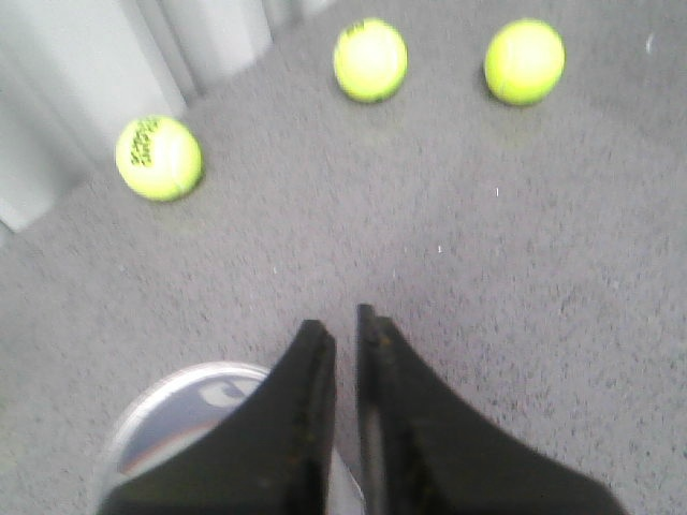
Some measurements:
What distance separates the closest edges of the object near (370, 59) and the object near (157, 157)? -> About 14.1 cm.
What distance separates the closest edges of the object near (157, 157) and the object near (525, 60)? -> About 26.4 cm.
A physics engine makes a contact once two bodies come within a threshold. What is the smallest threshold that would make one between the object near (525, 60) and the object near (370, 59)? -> About 7.0 cm.
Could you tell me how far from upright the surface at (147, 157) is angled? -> About 66°.
